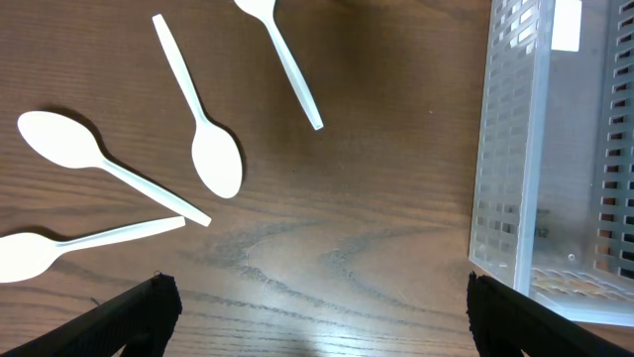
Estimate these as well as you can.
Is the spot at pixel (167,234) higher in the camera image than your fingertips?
yes
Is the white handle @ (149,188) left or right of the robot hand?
left
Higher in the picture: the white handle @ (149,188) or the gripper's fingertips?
the white handle @ (149,188)
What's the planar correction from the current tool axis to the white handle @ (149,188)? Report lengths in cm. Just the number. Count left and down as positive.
(14.6, 5.5)
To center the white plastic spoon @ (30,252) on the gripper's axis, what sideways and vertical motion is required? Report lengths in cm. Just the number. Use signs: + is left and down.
(24.5, 10.1)
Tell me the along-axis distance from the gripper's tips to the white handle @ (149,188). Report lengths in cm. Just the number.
17.0
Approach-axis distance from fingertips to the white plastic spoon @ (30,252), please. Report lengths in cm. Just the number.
14.3
